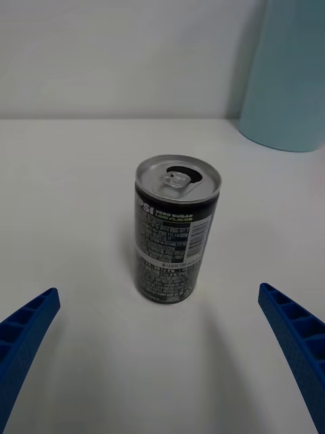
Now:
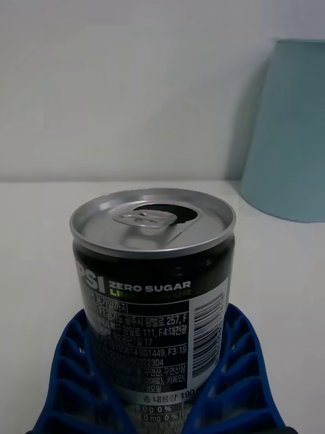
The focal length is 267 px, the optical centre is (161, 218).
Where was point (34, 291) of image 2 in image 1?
[66, 191]
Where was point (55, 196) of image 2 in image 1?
[71, 126]
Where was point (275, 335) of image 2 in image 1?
[264, 219]
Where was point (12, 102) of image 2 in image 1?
[27, 30]
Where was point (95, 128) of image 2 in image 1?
[106, 58]
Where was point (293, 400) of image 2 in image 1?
[272, 253]
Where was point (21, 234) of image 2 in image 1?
[46, 154]
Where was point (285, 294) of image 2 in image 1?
[275, 195]
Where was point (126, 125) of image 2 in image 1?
[135, 55]
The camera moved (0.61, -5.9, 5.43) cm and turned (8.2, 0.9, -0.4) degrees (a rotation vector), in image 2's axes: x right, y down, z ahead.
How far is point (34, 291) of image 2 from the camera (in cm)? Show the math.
Match in image 1: (66, 191)
Lens distortion: small
With the camera's turn undone = (66, 191) rotated by (-8.2, -0.9, 0.4) degrees = (62, 229)
Shift in y = 229 - 291 = -62 px
Pixels from centre = 229 - 218 = 11 px
Depth = (focal length * move down - pixels from centre * move ahead) / shift = (267 * (-5.9) - 11 * 5.43) / (-62) = (-1575.3 - 59.73) / (-62) = -1635.03 / (-62) = 26.4 cm
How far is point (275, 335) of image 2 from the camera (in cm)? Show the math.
Match in image 1: (264, 219)
Lens distortion: small
With the camera's turn undone = (264, 219) rotated by (-8.2, -0.9, 0.4) degrees = (260, 258)
Shift in y = 258 - 335 = -77 px
Pixels from centre = 258 - 218 = 40 px
Depth = (focal length * move down - pixels from centre * move ahead) / shift = (267 * (-5.9) - 40 * 5.43) / (-77) = (-1575.3 - 217.2) / (-77) = -1792.5 / (-77) = 23.3 cm
